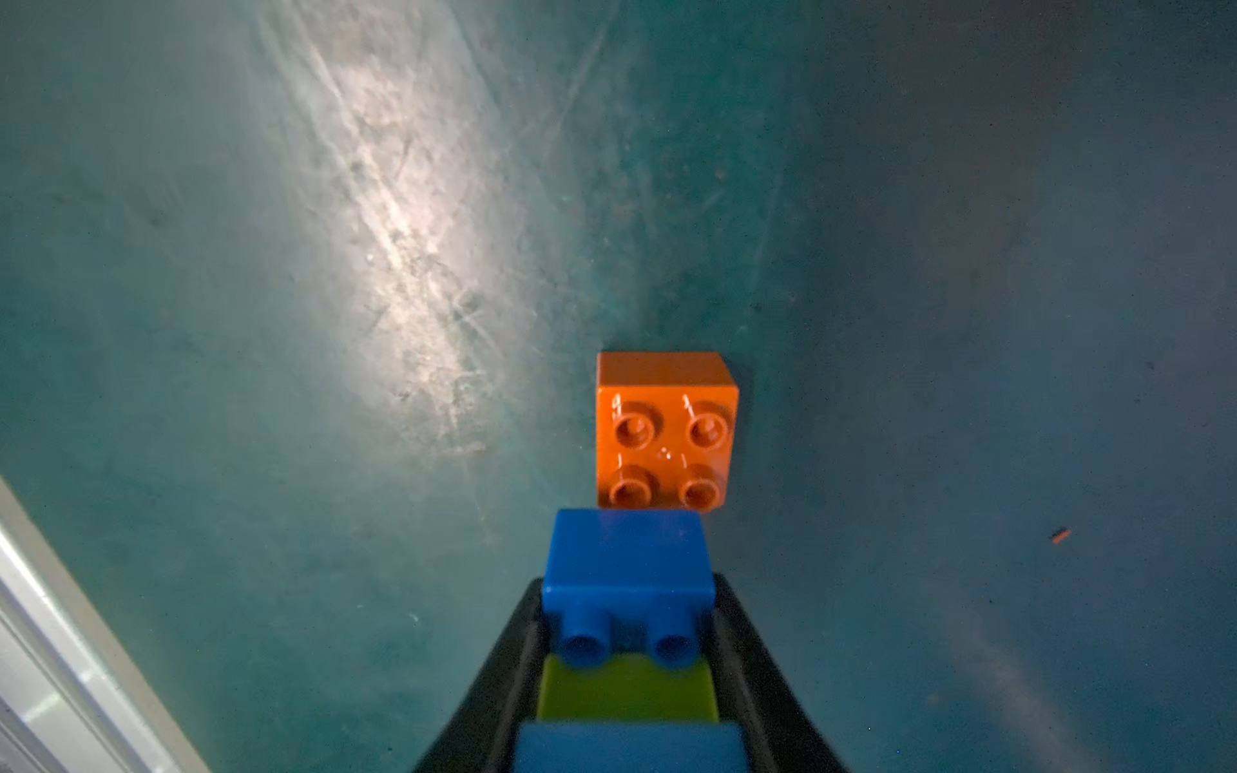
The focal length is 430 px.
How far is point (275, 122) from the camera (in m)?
0.090
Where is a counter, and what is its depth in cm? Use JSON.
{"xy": [267, 402], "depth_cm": 11.4}
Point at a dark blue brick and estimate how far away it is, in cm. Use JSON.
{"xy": [625, 548], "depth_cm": 8.6}
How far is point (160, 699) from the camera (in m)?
0.155
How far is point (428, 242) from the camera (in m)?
0.100
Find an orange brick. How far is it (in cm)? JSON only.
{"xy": [667, 428], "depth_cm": 9.8}
